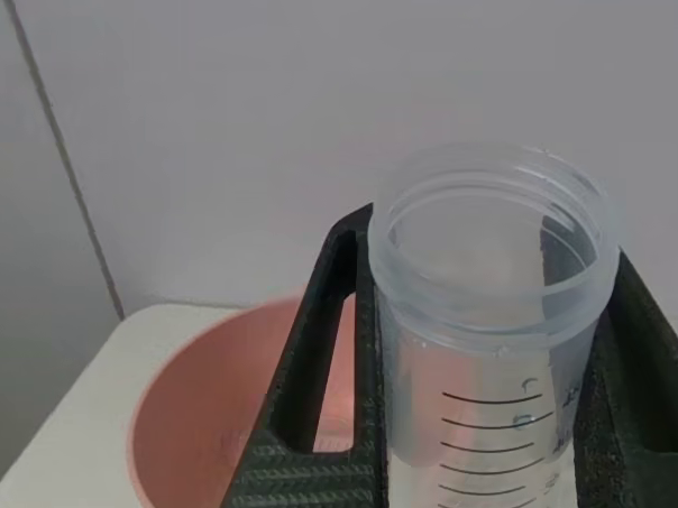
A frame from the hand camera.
### Along the viewing direction, how far away is the pink bowl located at (198, 451)? (in cm)
Approximately 34.9 cm.

### Which of pixel (245, 314) and pixel (143, 334) is at the front, depth-wise?
Pixel (245, 314).

### Check if pixel (154, 2) is closer to camera than pixel (181, 296). (Y/N)
Y.

### Taking depth into account, what's the distance between pixel (202, 178) and the pink bowl located at (198, 451)? (in cm)
About 15.8 cm apart.

